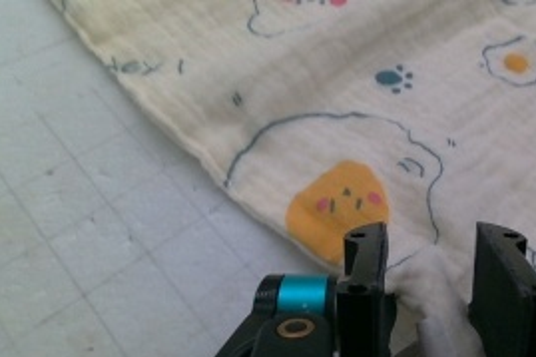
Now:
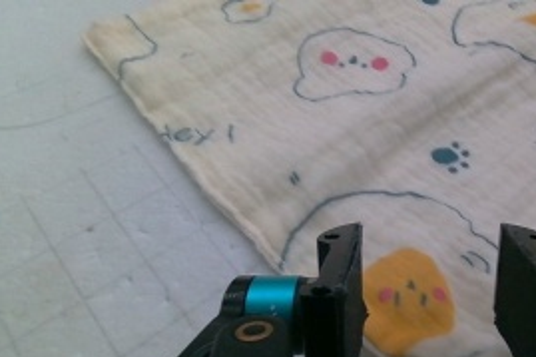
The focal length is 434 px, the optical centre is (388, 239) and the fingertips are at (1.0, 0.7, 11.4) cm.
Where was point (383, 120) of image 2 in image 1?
[330, 39]
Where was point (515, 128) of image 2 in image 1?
[458, 51]
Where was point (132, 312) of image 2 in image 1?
[95, 251]
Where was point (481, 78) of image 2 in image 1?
[429, 1]
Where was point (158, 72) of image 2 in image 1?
[102, 2]
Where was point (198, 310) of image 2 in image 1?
[161, 248]
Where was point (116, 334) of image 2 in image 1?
[80, 272]
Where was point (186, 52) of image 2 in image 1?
out of view
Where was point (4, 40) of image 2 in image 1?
out of view
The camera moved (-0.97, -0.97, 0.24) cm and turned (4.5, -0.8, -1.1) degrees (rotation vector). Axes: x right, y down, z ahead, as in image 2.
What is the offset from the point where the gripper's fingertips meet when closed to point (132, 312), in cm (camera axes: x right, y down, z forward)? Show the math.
Same point in image 1: (95, 251)
Lens distortion: small
Corrected for the turn = (95, 251) rotated by (-4.5, 0.8, 1.1) degrees = (102, 279)
Shift in y = 279 - 312 = -33 px
Pixels from centre = 279 - 239 = 40 px
Depth = (focal length * move down - pixels from centre * move ahead) / shift = (434 * (-0.97) - 40 * 0.24) / (-33) = (-420.98 - 9.6) / (-33) = -430.58 / (-33) = 13.0 cm
Right of the camera = (x - centre x) * depth / focal length = (132 - 388) * 13.0 / 434 = -7.7 cm
Down from the camera = (y - centre y) * depth / focal length = (312 - 239) * 13.0 / 434 = 2.2 cm
Offset = (right, down, depth) - fingertips = (-7.7, 2.2, 13.0) - (1.0, 0.7, 11.4) = (-8.7, 1.5, 1.6) cm
Is that point where the fingertips would close? no
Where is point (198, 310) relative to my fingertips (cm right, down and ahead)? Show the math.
Same point in image 1: (161, 248)
Lens distortion: small
Corrected for the turn = (161, 248) rotated by (-4.5, 0.8, 1.1) degrees = (167, 278)
Shift in y = 278 - 310 = -32 px
Pixels from centre = 278 - 239 = 39 px
Depth = (focal length * move down - pixels from centre * move ahead) / shift = (434 * (-0.97) - 39 * 0.24) / (-32) = (-420.98 - 9.36) / (-32) = -430.34 / (-32) = 13.4 cm
Right of the camera = (x - centre x) * depth / focal length = (198 - 388) * 13.4 / 434 = -5.9 cm
Down from the camera = (y - centre y) * depth / focal length = (310 - 239) * 13.4 / 434 = 2.2 cm
Offset = (right, down, depth) - fingertips = (-5.9, 2.2, 13.4) - (1.0, 0.7, 11.4) = (-6.9, 1.5, 2.0) cm
Is that point where the fingertips would close? no
